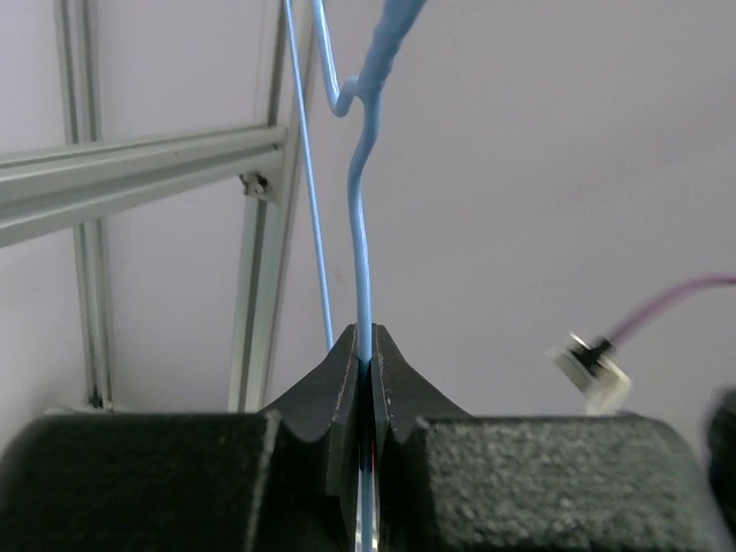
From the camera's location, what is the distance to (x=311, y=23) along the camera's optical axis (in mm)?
375

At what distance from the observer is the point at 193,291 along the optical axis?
2.074 ft

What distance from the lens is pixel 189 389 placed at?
28.01 inches

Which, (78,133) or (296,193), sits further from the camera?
(78,133)

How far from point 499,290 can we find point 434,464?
0.48 meters

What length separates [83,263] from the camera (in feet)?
2.14

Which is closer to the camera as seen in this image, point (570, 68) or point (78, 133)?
point (570, 68)

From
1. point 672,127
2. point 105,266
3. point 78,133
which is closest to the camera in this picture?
point 672,127

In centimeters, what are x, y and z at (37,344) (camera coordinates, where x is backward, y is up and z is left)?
(-62.4, -8.6, 46.7)

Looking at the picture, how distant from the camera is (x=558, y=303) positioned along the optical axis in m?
0.47

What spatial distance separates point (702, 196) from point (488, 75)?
8.59 inches

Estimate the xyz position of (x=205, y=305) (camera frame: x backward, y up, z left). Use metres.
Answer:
(-0.634, -0.031, 0.233)

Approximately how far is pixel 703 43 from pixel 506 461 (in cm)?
45.9

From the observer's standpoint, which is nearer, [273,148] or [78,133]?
[273,148]

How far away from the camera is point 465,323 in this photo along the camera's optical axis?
20.70 inches

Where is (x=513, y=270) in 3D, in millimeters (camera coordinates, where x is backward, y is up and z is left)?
(-479, 13, -152)

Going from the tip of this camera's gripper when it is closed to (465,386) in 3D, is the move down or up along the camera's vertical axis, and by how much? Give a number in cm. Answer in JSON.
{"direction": "down", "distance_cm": 11.1}

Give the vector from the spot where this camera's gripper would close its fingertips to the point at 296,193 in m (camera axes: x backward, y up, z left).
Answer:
(-0.300, 0.106, 0.073)

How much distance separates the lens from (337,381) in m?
0.10

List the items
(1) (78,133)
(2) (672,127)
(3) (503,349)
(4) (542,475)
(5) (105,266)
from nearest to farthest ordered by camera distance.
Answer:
(4) (542,475), (2) (672,127), (3) (503,349), (1) (78,133), (5) (105,266)

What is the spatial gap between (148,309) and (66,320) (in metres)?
0.12

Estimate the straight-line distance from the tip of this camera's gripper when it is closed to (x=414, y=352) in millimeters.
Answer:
420

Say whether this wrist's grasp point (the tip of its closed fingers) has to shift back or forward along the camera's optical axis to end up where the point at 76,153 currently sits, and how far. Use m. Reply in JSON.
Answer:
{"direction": "forward", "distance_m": 0.083}

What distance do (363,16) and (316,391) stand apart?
41.2 cm

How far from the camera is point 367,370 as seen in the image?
4.62 inches

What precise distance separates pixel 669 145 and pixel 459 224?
198 millimetres

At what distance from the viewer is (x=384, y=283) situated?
21.28 inches
